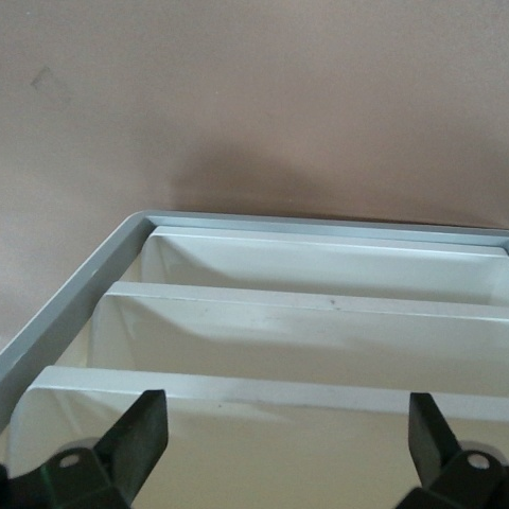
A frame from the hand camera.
Let me know the depth of the uppermost drawer seen at x=322, y=395. Use inches.
6.8 inches.
Must the jaws be moved left so they line up with the uppermost drawer seen at x=322, y=395?
No.
